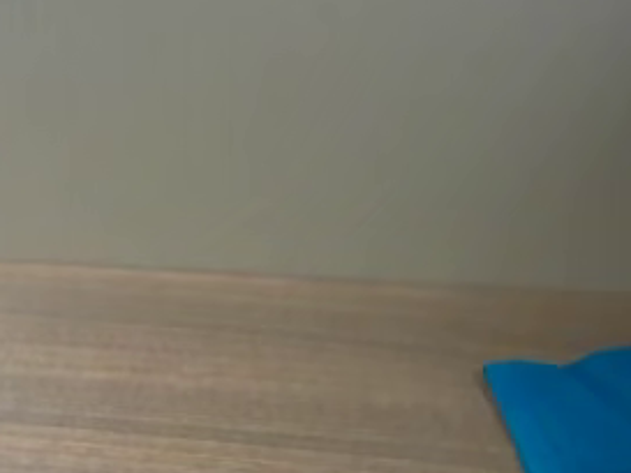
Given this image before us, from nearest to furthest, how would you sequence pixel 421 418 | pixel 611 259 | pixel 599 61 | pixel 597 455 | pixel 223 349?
1. pixel 597 455
2. pixel 421 418
3. pixel 223 349
4. pixel 599 61
5. pixel 611 259

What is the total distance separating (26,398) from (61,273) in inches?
7.20

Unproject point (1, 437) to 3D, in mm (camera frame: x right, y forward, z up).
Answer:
(-177, 400, -113)

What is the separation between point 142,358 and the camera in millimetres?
491

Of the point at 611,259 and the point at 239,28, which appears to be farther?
the point at 611,259

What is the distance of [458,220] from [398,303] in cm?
8.2

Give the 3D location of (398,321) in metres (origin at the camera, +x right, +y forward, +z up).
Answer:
(0.061, 0.563, -0.065)

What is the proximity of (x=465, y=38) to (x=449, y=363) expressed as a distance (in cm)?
23.0

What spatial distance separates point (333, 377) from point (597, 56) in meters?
0.30

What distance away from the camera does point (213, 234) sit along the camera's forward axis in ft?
2.01

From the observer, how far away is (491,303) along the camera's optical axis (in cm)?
60.4

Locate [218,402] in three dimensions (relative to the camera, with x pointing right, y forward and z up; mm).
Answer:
(-60, 448, -102)

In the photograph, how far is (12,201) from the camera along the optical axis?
60.0 centimetres

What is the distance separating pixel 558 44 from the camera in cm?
55.5

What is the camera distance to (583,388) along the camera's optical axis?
471 mm

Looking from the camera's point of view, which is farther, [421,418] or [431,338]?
[431,338]

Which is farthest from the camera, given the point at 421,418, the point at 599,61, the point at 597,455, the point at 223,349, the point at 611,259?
the point at 611,259

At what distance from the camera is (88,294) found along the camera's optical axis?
57.6 centimetres

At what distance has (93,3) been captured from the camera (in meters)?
0.54

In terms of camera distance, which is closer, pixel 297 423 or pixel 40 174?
pixel 297 423

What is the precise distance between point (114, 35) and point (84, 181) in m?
0.12

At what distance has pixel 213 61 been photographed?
1.823 ft

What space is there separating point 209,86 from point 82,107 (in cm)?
9.9
